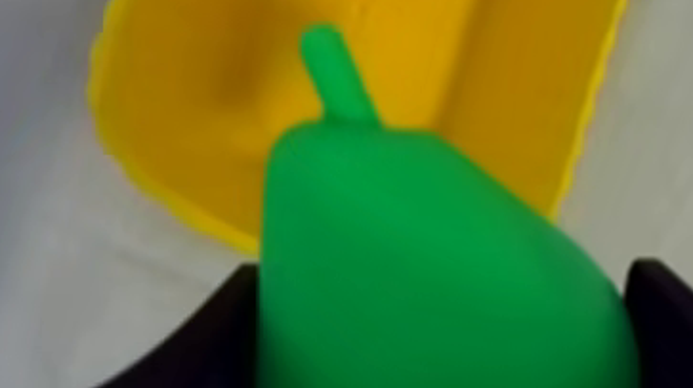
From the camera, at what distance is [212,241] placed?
39.3cm

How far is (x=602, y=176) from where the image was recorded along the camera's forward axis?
0.391m

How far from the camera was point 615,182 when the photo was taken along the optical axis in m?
0.391

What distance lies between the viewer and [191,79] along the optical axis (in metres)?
0.329

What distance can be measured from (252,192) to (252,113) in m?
0.080

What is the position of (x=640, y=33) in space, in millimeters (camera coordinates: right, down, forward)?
(164, -90, 384)

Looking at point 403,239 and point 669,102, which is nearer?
point 403,239

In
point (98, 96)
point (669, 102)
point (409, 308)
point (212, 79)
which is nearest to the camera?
point (409, 308)

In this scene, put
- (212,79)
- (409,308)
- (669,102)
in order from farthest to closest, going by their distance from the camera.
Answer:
(669,102), (212,79), (409,308)

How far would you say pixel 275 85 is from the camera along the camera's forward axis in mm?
374

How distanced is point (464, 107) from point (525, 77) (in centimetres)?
5.0

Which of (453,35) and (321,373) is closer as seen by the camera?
(321,373)

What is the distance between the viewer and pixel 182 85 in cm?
32.1

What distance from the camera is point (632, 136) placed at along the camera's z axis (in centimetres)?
38.9

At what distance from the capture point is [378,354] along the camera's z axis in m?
0.108

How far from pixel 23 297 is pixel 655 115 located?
37.4 centimetres

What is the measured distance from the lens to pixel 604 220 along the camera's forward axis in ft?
1.290

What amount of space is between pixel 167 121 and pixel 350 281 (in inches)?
8.03

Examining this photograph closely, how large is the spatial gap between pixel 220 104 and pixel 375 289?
253mm

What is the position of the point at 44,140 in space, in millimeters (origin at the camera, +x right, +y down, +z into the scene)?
(-169, -28, 388)

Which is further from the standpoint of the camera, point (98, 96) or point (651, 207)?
point (651, 207)

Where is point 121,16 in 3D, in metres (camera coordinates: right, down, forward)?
(-0.086, -0.065, 0.264)

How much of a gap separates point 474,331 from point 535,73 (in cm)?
23.2
